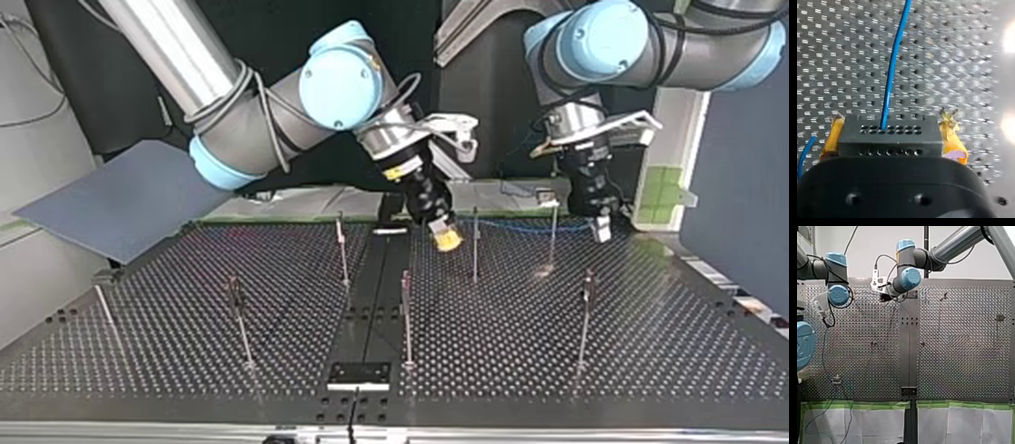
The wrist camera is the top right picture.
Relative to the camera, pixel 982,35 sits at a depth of 37 centimeters.
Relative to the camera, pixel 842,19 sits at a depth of 39 centimeters.
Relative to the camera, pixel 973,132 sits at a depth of 38 centimeters.
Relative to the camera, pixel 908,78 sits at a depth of 38 centimeters.
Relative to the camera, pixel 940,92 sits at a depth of 38 centimeters.
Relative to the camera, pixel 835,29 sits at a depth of 39 centimeters.
